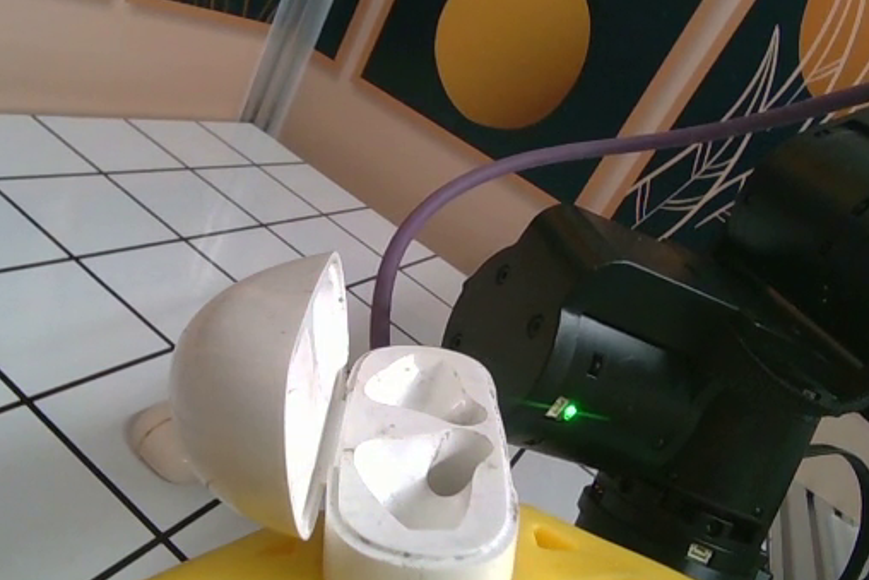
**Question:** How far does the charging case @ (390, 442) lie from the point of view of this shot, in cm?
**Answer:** Roughly 7.6 cm.

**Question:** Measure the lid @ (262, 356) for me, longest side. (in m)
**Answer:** Roughly 0.029 m.

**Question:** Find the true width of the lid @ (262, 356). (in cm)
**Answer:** Roughly 1.9 cm.

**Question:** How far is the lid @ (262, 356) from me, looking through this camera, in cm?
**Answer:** Roughly 7.2 cm.

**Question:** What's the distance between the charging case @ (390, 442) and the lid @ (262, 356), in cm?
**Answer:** Roughly 1.7 cm.

